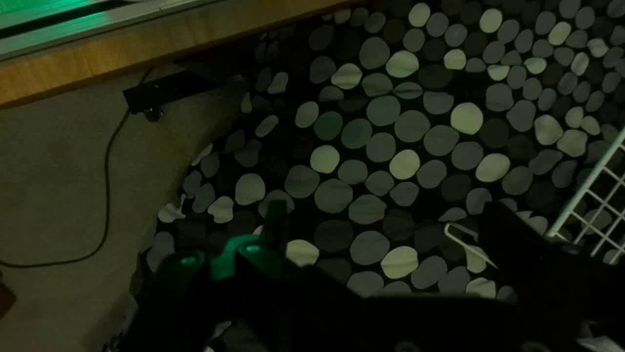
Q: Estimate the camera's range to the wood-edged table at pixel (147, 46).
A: ~37.2 centimetres
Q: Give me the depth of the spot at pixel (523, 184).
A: ~50.3 centimetres
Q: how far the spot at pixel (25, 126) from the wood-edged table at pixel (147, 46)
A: ~111.4 centimetres
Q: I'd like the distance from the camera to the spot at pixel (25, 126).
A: ~117.4 centimetres
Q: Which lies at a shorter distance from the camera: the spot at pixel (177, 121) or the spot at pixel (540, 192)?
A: The spot at pixel (540, 192)
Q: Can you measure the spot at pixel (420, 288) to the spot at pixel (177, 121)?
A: ~100.6 centimetres
